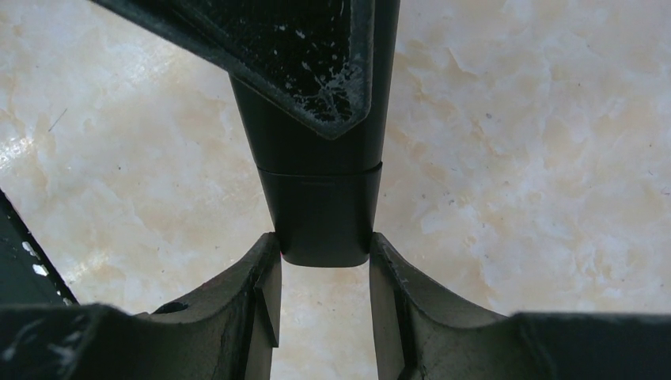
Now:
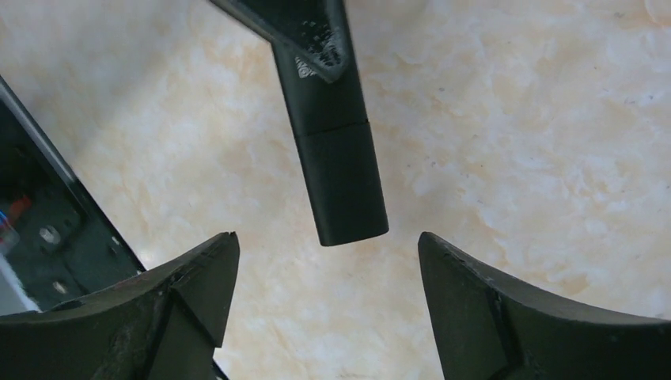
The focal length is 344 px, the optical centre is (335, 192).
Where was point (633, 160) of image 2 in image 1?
[644, 252]
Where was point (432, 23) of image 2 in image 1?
[505, 27]
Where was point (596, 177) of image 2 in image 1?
[605, 260]
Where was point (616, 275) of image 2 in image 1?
hidden
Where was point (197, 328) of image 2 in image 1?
on the gripper
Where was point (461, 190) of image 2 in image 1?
[472, 239]
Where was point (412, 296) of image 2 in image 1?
hidden
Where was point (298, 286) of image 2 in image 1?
hidden
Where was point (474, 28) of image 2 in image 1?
[549, 52]
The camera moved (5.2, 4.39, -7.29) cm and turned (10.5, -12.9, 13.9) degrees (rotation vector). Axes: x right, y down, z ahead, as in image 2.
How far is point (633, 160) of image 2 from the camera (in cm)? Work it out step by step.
Match in image 1: (644, 252)
Lens distortion: small
Without the rotation = (644, 252) rotated by (-10.5, 12.9, -13.9) degrees = (857, 232)
Parallax in x = 857 - 633 = 224 px
Pixels from centre = 857 - 335 = 522 px
Depth = (focal length * move right - pixels from centre * move ahead) / parallax = (344 * 5.2 - 522 * (-7.29)) / 224 = (1788.8 - (-3805.38)) / 224 = 5594.18 / 224 = 25.0 cm
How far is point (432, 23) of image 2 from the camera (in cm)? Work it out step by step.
Match in image 1: (505, 27)
Lens distortion: small
Without the rotation = (505, 27) rotated by (-10.5, 12.9, -13.9) degrees = (552, 37)
Parallax in x = 552 - 432 = 120 px
Pixels from centre = 552 - 335 = 217 px
Depth = (focal length * move right - pixels from centre * move ahead) / parallax = (344 * 5.2 - 217 * (-7.29)) / 120 = (1788.8 - (-1581.93)) / 120 = 3370.73 / 120 = 28.1 cm
